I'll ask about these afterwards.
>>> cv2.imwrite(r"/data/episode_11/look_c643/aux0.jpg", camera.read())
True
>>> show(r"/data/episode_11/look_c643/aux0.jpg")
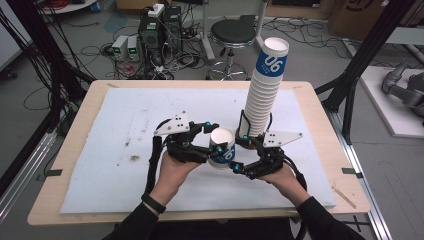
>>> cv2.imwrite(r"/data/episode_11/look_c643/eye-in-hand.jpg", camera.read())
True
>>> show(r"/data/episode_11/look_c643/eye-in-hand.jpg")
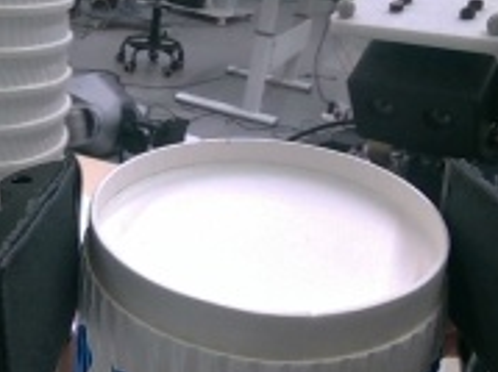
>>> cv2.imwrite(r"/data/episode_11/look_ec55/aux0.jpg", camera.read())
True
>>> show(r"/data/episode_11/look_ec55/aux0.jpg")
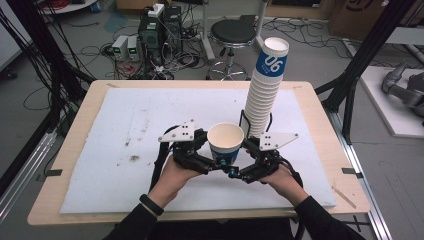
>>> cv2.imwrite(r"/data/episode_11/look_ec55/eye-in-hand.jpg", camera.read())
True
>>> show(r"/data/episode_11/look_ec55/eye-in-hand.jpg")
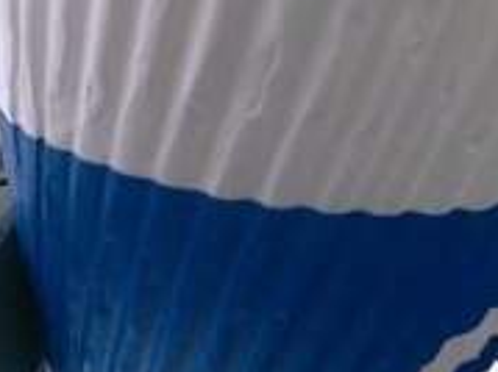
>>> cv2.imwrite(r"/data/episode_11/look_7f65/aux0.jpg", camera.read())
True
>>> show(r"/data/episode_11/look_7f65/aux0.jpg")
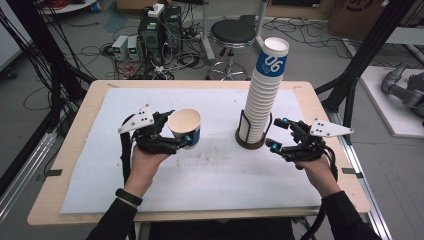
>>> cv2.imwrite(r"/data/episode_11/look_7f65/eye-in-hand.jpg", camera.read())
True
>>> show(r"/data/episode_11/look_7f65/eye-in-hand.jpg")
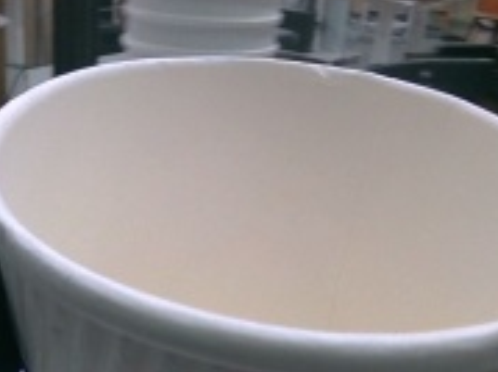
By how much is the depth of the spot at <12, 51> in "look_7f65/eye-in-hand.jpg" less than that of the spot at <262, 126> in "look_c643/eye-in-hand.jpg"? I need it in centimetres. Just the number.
63.2
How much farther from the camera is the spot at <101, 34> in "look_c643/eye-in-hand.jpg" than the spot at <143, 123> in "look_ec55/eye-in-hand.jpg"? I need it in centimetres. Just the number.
370.5
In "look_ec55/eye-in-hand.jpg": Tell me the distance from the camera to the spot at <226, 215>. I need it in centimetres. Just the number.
5.5
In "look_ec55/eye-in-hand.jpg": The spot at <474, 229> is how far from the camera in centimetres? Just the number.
5.8
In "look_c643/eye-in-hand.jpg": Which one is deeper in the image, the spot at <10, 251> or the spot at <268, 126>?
spot at <268, 126>
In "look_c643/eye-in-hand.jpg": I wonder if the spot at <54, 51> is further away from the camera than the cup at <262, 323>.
yes
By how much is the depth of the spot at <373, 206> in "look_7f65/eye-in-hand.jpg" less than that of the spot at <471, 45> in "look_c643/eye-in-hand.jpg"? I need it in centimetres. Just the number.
7.3
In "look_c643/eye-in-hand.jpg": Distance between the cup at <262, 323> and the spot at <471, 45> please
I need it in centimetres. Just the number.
12.4
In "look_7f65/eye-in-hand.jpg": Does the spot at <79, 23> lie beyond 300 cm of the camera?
no
